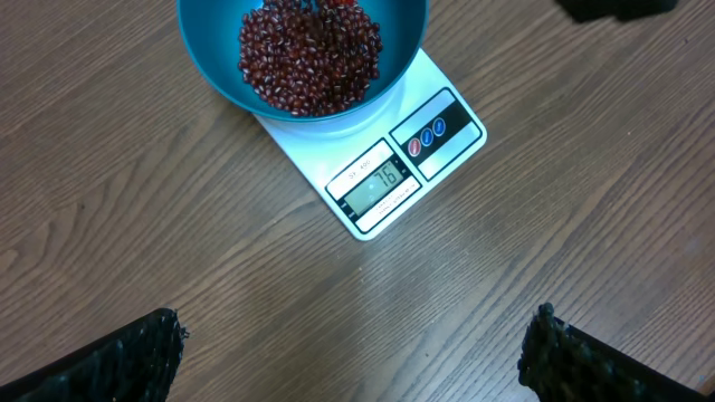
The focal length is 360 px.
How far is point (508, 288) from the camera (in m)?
0.330
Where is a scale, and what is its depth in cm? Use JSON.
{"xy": [375, 155], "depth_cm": 31.4}
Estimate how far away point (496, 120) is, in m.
0.343
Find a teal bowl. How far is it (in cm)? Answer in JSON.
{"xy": [209, 17], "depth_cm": 26.2}
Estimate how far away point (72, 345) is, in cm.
31.3
